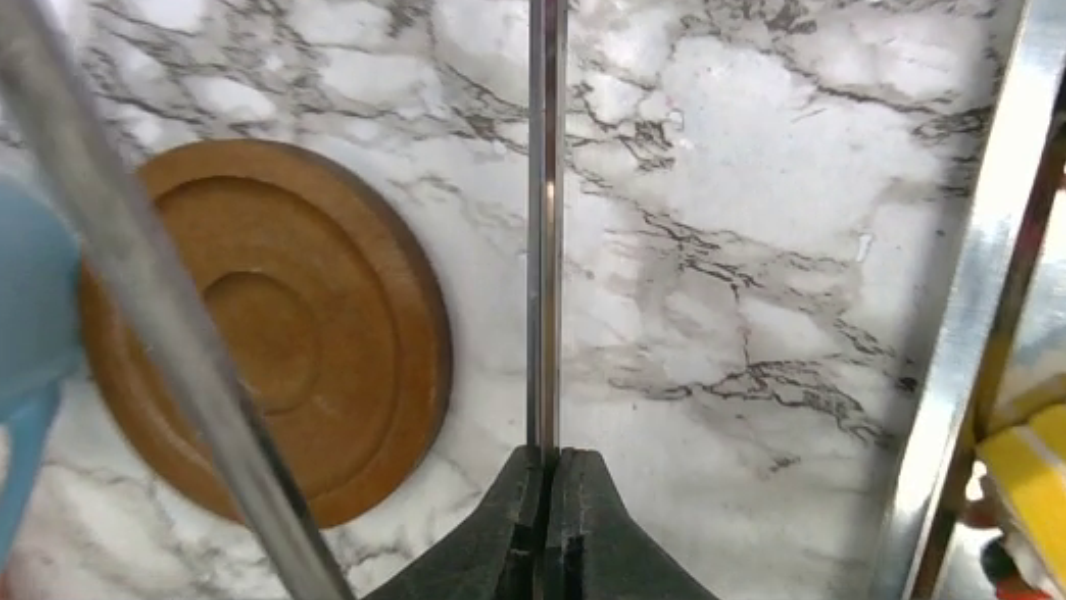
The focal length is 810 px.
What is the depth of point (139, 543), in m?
0.258
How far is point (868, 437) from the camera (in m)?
0.196
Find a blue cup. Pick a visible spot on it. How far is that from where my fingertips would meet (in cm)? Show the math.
Where the fingertips would meet: at (555, 463), depth ≈ 14.9 cm
Blue cup: at (5, 254), depth ≈ 20.2 cm
Forward = object depth − fingertip depth = 20.2 − 14.9 = 5.3 cm
Right of the fingertips ≈ -14.3 cm
Down from the fingertips ≈ -4.6 cm
Total distance = √(forward² + right² + down²) = √(5.3² + (-14.3)² + (-4.6)²) = 15.9 cm
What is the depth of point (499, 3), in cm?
18.8
